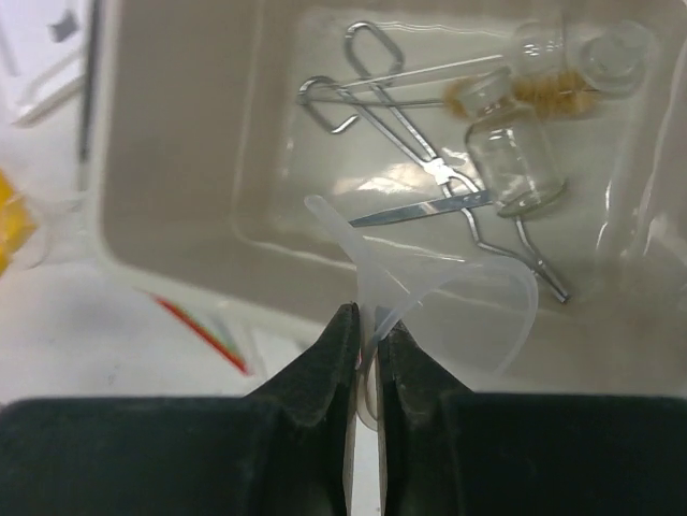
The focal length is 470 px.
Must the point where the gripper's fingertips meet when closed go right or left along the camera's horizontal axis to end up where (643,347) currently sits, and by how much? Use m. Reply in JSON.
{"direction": "right", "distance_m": 0.129}

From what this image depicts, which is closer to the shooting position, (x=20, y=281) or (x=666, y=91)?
(x=666, y=91)

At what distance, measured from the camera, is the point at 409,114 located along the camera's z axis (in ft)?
1.055

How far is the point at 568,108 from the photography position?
278 mm

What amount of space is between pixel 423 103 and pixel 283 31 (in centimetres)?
11.3

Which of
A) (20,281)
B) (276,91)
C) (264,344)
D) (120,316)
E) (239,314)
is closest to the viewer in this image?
(239,314)

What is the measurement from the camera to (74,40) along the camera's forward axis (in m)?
0.433

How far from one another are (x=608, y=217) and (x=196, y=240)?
26.0cm

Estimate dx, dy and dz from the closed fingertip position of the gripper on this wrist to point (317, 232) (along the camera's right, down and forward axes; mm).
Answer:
(-27, -37, 210)

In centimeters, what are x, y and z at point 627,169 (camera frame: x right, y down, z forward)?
(17.3, -5.4, 27.0)

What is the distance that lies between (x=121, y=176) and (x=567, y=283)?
27.2 centimetres

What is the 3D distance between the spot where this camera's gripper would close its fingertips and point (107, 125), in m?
0.177

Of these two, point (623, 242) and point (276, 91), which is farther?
point (276, 91)

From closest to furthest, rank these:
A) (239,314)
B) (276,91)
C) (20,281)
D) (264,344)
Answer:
(239,314)
(276,91)
(264,344)
(20,281)

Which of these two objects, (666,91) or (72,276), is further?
(72,276)

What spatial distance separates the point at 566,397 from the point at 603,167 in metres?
0.292

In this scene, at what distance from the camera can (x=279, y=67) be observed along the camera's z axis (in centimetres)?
34.0

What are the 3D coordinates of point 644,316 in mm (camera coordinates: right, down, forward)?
(148, 29, 217)

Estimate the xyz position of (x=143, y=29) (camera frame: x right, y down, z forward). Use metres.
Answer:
(-0.102, -0.117, 0.245)

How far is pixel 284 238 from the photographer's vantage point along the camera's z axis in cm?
36.5

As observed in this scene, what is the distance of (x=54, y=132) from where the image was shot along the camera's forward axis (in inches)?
18.08

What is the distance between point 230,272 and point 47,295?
0.326 metres

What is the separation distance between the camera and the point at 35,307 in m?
0.493

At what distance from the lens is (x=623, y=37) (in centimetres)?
26.0

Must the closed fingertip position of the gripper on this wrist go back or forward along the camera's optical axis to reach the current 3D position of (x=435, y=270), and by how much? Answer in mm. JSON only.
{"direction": "forward", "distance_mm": 175}

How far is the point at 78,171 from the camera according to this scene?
0.451 meters

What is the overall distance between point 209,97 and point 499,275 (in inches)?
8.60
